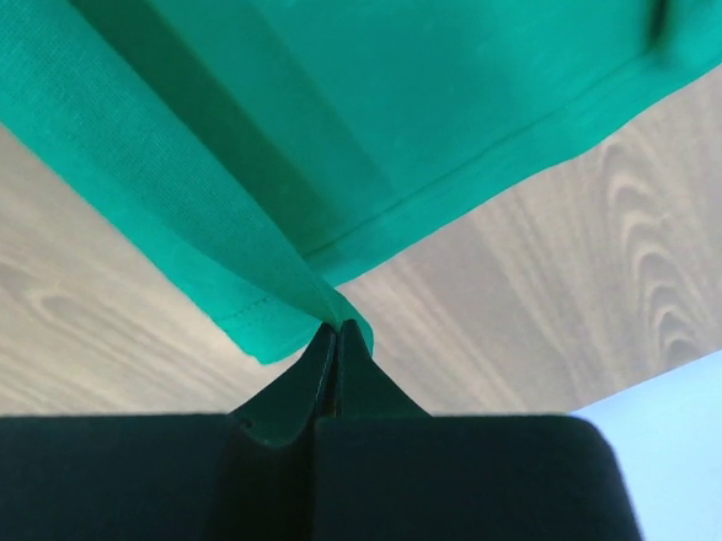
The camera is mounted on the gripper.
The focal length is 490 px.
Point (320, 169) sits 6.7 in from the camera.
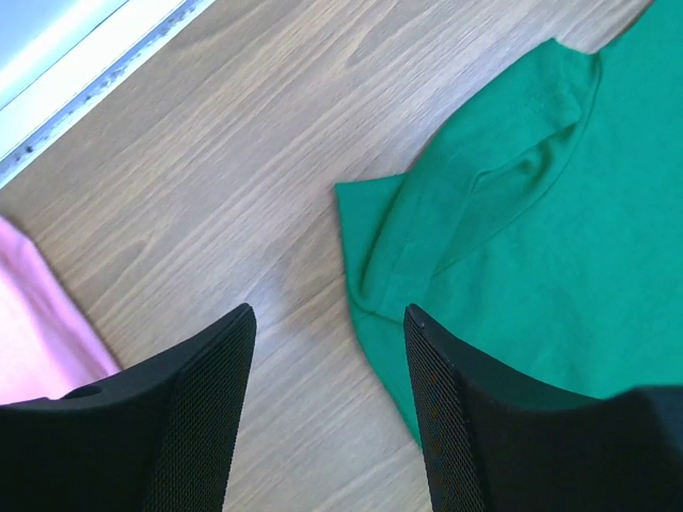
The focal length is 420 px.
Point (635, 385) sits 9.5 in from the camera.
